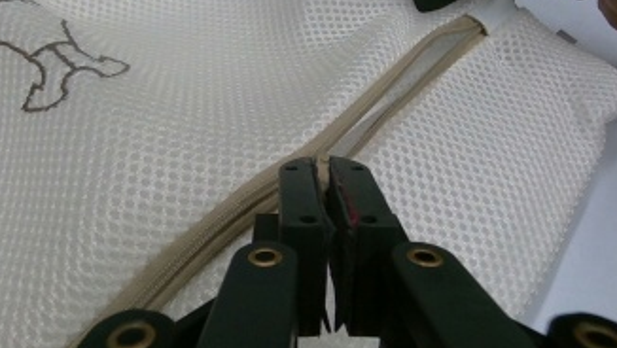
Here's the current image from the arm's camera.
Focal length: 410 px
Is it more than 400 mm from the camera to the spot at 95,99? (Y/N)
N

Distance from the spot at 106,280 to the spot at 472,207 (mm)?
140 mm

Is the spot at 114,152 nearer the camera than the spot at 106,280 is? (Y/N)
N

Give me the depth of the spot at 110,17. (Unit: mm)
225 mm

camera distance: the spot at 226,36 less than the spot at 368,154? (Y/N)
N

I'd like the distance from the camera to the spot at 472,207. (Unit: mm)
174 mm

how far is the spot at 95,99 from the spot at 226,36 in real life
(Unit: mm)
86 mm

